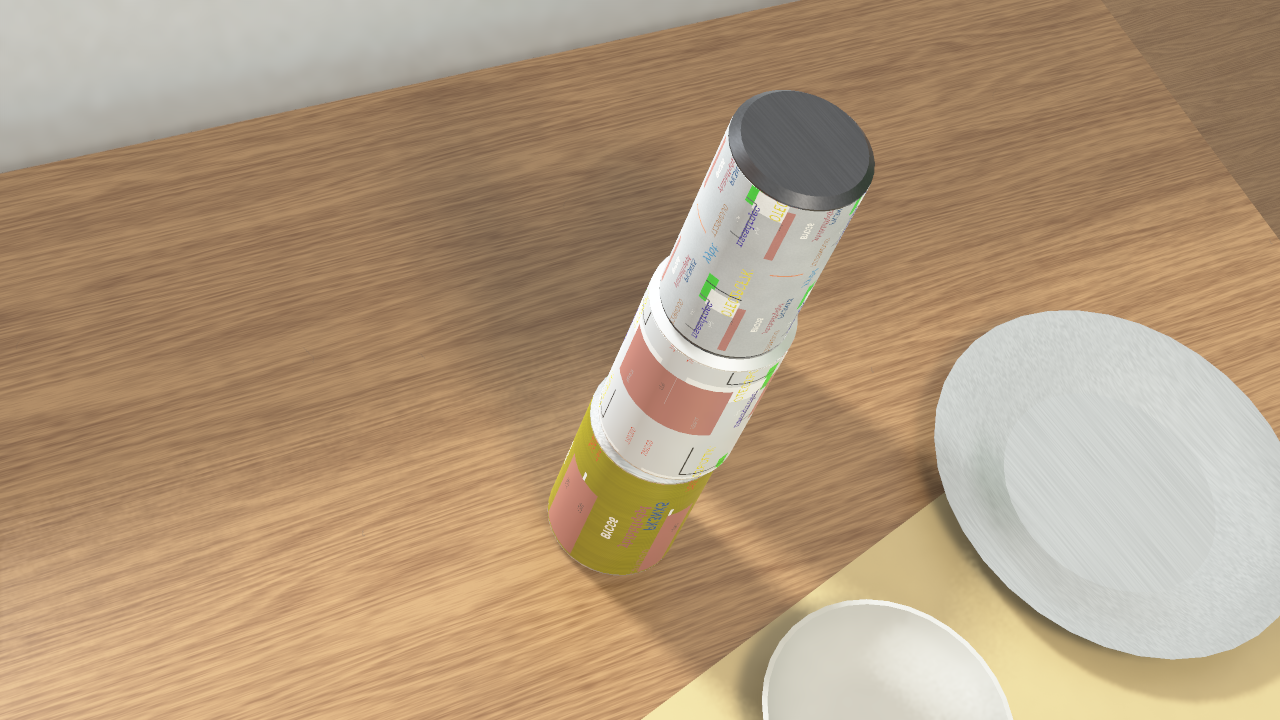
please estimate depth for the plate at pixel x=1115, y=483
In inches, please. No need to be exact. -> 49 in
Between the can at pixel x=765, y=222 and the spot at x=259, y=402, which is at greater depth? -> The spot at x=259, y=402
Compared with the spot at x=751, y=125, is the spot at x=1174, y=642 closer to the camera? Return a boolean. -> False
Between the spot at x=1212, y=621 and the spot at x=710, y=382, which is nearer the lens? -> The spot at x=710, y=382
I'm wondering how far the plate at pixel x=1115, y=483 is from the can at pixel x=765, y=222. In inches, please. No need to be exact. -> 18 in
Based on this photo, what's the distance between the spot at x=259, y=402 and the spot at x=1174, y=642? In inches, please. No need to be exact. -> 21 in
How much distance separates the camera from the spot at x=1181, y=555? In inches, please. No need to be exact. -> 49 in
